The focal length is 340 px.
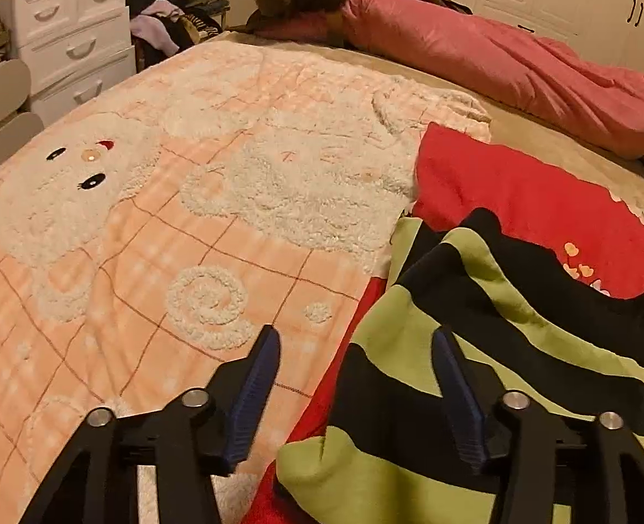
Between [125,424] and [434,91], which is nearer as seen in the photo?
[125,424]

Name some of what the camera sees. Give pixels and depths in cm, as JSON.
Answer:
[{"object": "wide bed", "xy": [548, 142], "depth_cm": 49.7}, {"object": "peach checked blanket", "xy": [105, 253], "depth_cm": 24.9}]

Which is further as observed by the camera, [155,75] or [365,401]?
[155,75]

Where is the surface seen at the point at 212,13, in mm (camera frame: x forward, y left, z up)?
(1562, 698, 1464)

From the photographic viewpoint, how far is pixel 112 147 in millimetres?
358

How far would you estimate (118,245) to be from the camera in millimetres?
256

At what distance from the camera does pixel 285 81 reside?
513 mm

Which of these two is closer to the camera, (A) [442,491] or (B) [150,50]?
(A) [442,491]

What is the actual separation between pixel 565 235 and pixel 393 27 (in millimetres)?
628

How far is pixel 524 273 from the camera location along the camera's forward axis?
20.3 centimetres

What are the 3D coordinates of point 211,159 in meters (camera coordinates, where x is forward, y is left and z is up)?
(0.344, 0.121, 0.109)

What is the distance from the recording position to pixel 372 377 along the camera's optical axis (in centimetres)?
15.2

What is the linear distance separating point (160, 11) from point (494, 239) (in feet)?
5.42

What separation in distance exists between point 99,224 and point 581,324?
1.363 ft

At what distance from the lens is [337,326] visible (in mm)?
225

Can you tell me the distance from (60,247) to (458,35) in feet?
2.63

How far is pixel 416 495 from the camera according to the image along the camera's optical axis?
122mm

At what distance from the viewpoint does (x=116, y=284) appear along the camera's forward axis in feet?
0.76
